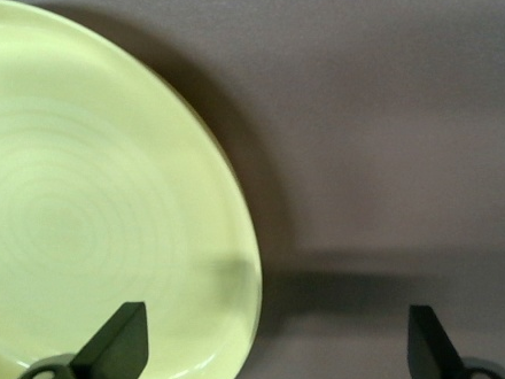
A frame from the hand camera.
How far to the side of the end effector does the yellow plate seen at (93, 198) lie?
7.3 centimeters left.

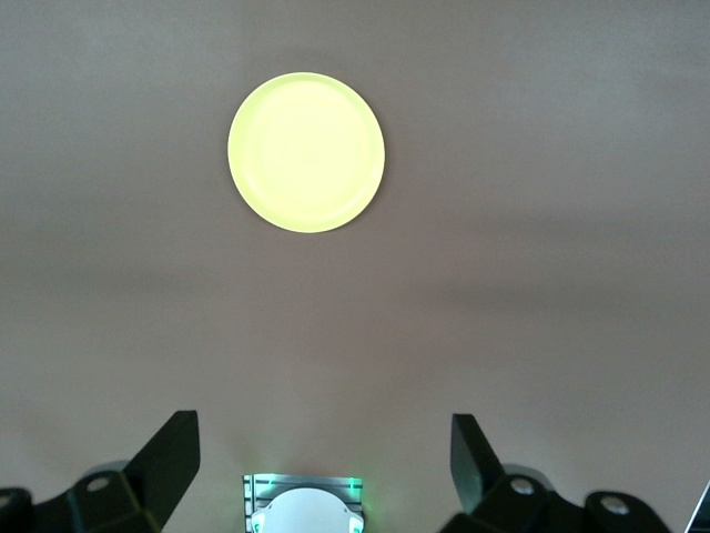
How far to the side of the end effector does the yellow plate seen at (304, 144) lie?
5.0 centimeters left.

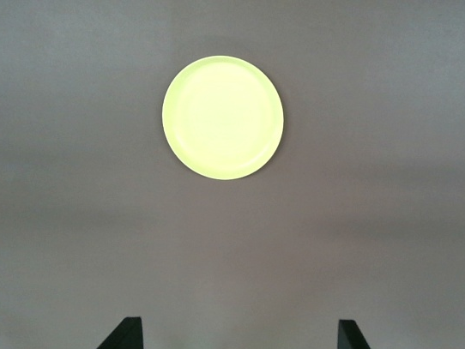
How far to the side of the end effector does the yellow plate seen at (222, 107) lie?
5.2 centimeters left.

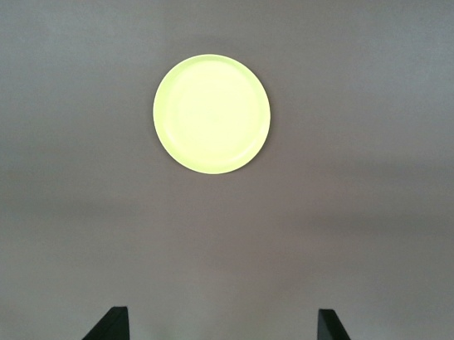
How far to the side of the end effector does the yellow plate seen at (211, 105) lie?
4.4 centimeters left.

